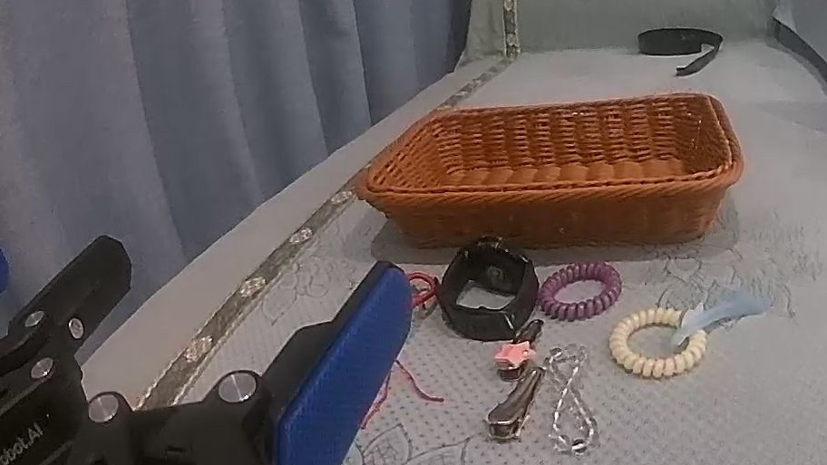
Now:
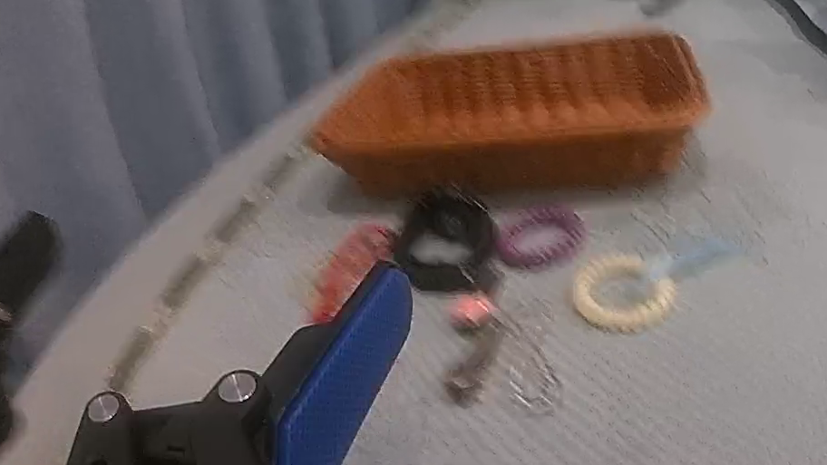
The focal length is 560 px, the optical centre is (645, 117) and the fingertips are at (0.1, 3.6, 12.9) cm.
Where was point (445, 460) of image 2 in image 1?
out of view
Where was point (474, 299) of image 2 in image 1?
[515, 345]
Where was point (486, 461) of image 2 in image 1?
out of view
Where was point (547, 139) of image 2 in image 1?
[585, 193]
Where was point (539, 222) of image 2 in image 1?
[579, 275]
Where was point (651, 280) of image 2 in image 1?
[684, 331]
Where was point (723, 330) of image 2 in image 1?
[750, 377]
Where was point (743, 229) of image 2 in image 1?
[771, 283]
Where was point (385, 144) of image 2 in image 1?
[427, 193]
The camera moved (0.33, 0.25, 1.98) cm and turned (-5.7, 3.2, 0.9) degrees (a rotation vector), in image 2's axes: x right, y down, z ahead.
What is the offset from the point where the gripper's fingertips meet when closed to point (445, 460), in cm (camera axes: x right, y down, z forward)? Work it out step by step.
In image 1: out of view, so can't triangulate
Depth by eye ≈ 19.7 cm
Right of the camera ≈ -8.6 cm
Down from the camera ≈ 14.8 cm
From the fingertips = (right, down, depth) - fingertips = (-8.6, 14.8, 19.7) - (0.1, 3.6, 12.9) = (-8.7, 11.2, 6.8) cm
Between the fingers? no
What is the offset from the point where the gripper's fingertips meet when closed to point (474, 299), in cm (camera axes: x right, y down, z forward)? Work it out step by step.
In image 1: (515, 345)
Lens distortion: too large to triangulate
Depth by eye ≈ 27.8 cm
Right of the camera ≈ -9.1 cm
Down from the camera ≈ 9.7 cm
From the fingertips = (right, down, depth) - fingertips = (-9.1, 9.7, 27.8) - (0.1, 3.6, 12.9) = (-9.2, 6.1, 14.9) cm
Between the fingers? no
